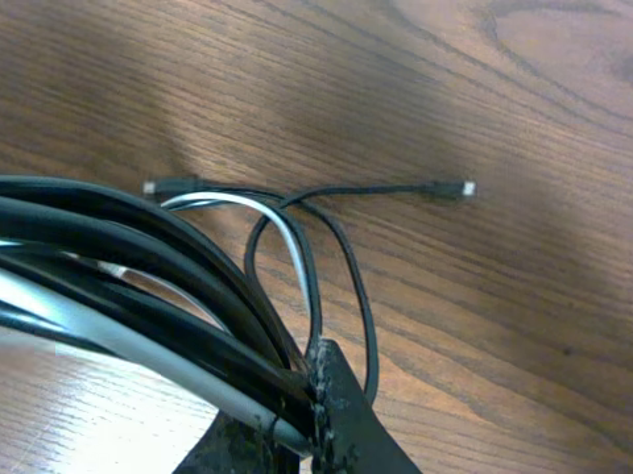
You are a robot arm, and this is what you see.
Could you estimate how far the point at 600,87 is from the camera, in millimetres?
295 mm.
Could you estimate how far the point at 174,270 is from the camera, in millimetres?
80 mm.
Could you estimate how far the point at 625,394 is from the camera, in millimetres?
260 mm.
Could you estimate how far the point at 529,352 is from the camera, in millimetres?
253 mm.
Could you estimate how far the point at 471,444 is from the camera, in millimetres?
237 mm.
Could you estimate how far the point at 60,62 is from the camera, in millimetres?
228 mm.
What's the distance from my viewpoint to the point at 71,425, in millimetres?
200 mm, roughly.
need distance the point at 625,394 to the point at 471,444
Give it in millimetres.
About 100 mm.
